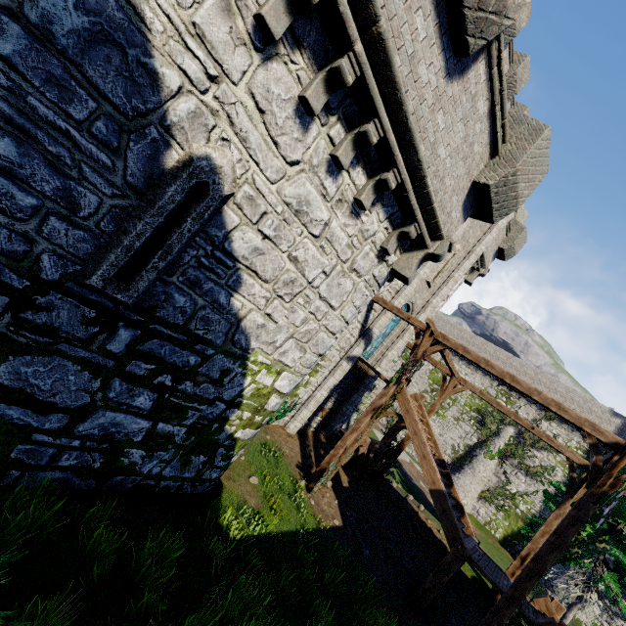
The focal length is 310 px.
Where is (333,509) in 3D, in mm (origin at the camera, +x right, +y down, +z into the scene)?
(761, 7440, 11875)

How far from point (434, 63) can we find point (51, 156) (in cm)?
555

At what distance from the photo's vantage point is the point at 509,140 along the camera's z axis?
7215 millimetres

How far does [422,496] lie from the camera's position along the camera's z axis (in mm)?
23516

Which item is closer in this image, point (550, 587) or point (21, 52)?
point (21, 52)

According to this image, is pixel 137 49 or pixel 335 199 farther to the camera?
pixel 335 199

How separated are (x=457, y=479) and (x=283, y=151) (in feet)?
121

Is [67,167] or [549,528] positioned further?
[549,528]

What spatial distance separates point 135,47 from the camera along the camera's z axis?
3312mm

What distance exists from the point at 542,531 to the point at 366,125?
16.1 m

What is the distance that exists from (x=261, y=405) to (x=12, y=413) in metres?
4.27

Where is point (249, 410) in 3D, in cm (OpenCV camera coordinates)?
(-144, 222, 713)

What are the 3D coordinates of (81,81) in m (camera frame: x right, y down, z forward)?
(-2.37, -2.37, 3.20)

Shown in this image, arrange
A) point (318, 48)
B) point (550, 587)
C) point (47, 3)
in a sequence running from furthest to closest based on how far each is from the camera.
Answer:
point (550, 587), point (318, 48), point (47, 3)

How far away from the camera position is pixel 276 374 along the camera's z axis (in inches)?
279

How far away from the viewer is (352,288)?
7.23 metres

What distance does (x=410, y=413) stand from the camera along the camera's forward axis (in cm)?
1274

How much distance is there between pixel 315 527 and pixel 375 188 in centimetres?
1008

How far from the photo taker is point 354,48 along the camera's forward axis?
4.25 m

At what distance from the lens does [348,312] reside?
7.57 m

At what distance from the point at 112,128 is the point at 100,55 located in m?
0.65

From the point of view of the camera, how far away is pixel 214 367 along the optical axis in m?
5.95

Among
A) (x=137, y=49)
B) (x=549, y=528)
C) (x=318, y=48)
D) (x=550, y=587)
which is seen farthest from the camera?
(x=550, y=587)
